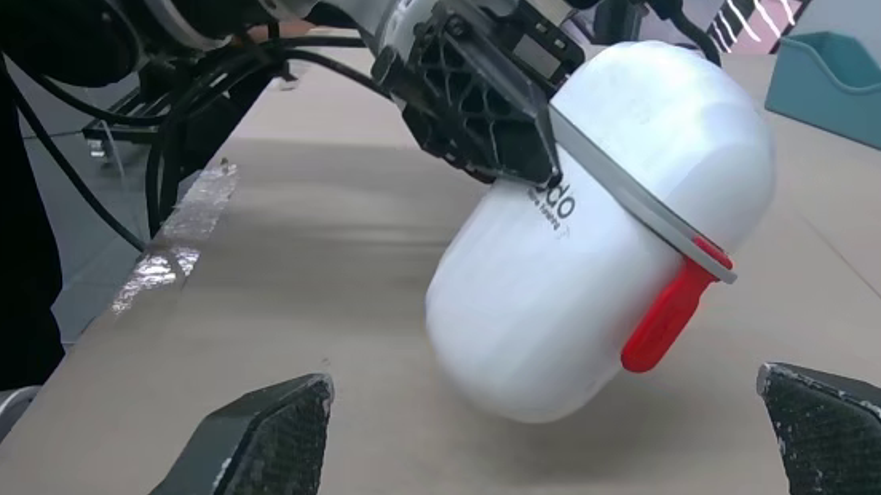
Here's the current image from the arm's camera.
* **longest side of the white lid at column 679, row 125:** 59 millimeters
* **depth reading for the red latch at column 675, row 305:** 152 millimeters
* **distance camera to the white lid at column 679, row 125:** 147 millimeters
